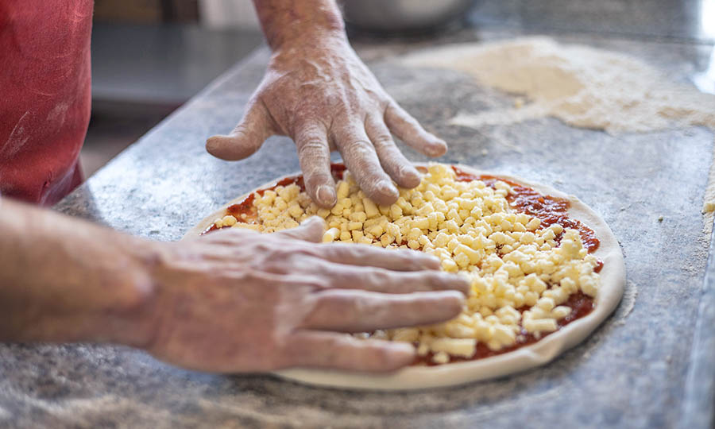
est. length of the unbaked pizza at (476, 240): 28.0 cm.
